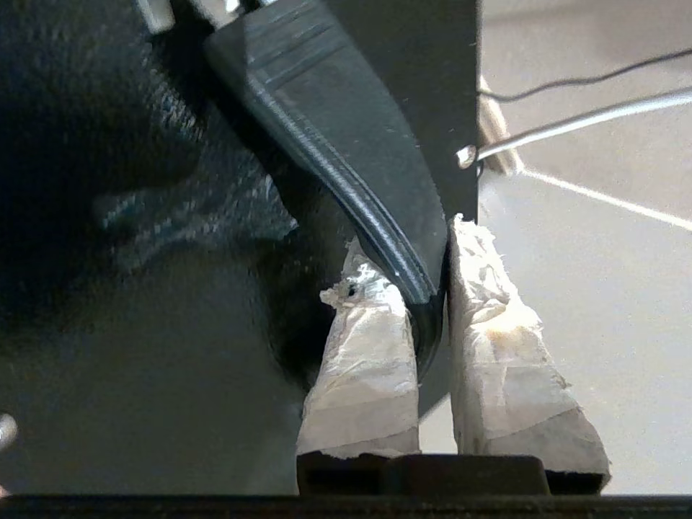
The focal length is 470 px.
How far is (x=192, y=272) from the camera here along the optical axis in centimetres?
13.7

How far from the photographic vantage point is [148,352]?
138 mm

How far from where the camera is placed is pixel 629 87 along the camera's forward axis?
0.972ft

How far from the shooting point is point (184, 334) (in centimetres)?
13.8

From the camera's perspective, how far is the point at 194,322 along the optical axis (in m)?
0.138

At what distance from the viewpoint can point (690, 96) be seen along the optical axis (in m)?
0.261

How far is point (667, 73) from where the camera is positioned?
10.50 inches

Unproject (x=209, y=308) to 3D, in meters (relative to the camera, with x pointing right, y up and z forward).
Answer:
(-0.039, -0.014, 0.138)

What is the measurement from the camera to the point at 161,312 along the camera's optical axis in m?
0.136

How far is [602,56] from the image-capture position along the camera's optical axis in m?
0.291
